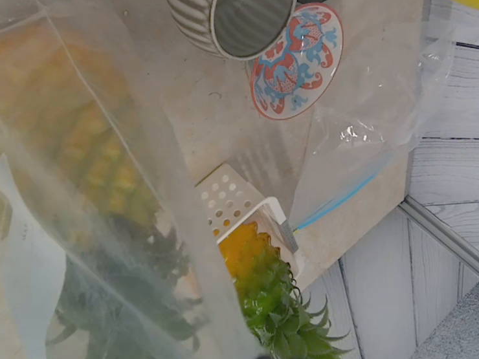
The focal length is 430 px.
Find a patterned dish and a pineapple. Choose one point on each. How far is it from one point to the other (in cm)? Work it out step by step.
Patterned dish: at (294, 67), depth ≈ 46.4 cm
Pineapple: at (290, 329), depth ≈ 48.9 cm
Gap across the image ≈ 27.2 cm
Depth gap = 48.9 - 46.4 = 2.5 cm
Straight-line distance = √(gap across the image² + depth gap²) = √(27.2² + 2.5²) = 27.3 cm
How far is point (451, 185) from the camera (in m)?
0.86
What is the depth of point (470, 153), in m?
0.77
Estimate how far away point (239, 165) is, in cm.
55.7
